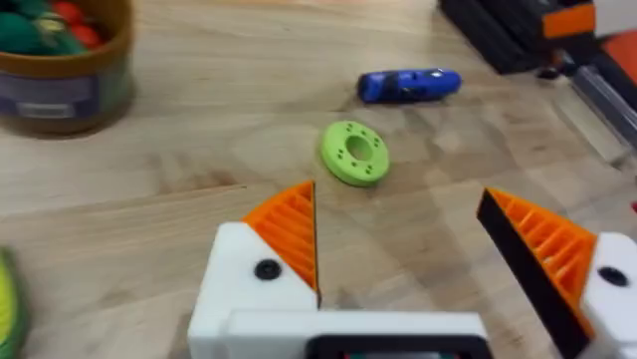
Seen from the camera, pixel column 149, row 256 lies at a depth of 303 mm.
The distance from the camera to pixel column 628, row 185 is 721 mm.
In the comparison between pixel column 141, row 58 and pixel column 54, row 313, the closer to the camera is pixel column 54, row 313.
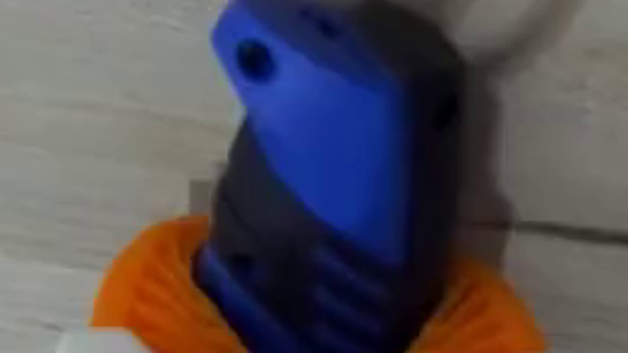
Seen from the camera, pixel column 461, row 106 lies at a depth of 176 mm.
The distance from the camera to pixel column 291, row 342 is 180 mm.
In the comparison between pixel column 53, row 313 and pixel column 41, row 27, the closer to the camera is pixel column 41, row 27.
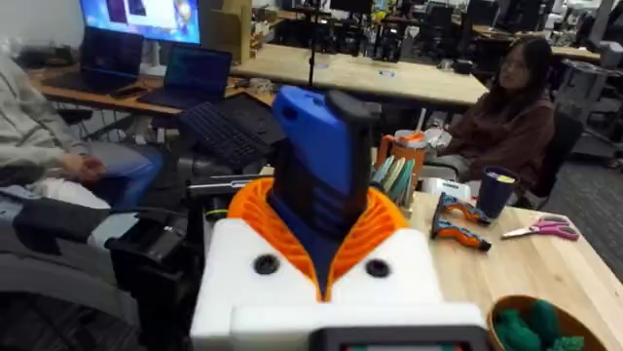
Seen from the camera, pixel column 572, row 70 lies at a depth of 3245 mm.
The distance from the camera to pixel column 602, row 130 is 3552 mm.
In the comparison between pixel column 97, row 300 and pixel column 448, row 296, the closer to the camera is pixel column 97, row 300.
